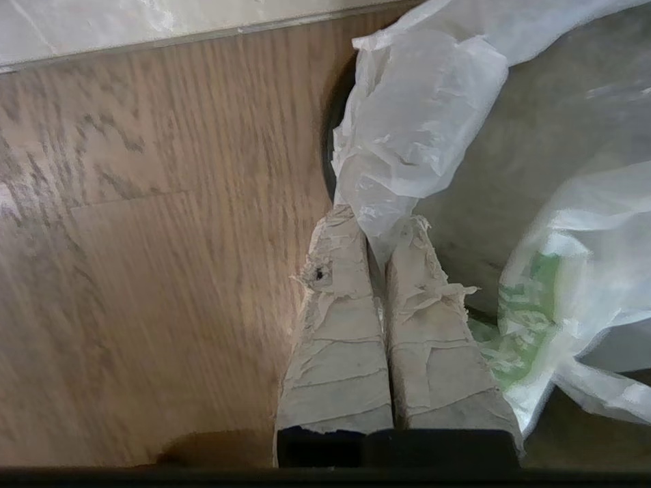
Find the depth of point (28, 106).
0.401 meters

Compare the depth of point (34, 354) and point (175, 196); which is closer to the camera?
point (175, 196)

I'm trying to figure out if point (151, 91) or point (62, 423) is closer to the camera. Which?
point (151, 91)

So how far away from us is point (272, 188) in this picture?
0.415 meters

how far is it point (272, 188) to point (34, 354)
0.334 meters

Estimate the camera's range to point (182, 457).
0.538 meters

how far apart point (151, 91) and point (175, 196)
0.096 meters

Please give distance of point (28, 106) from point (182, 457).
0.421 meters

